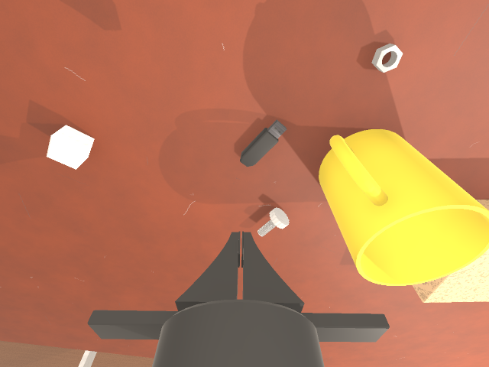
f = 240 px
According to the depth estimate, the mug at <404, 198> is 14.9 cm from the camera.
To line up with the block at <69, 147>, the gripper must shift left.
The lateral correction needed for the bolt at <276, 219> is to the right.
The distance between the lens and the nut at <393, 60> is 17.8 cm.
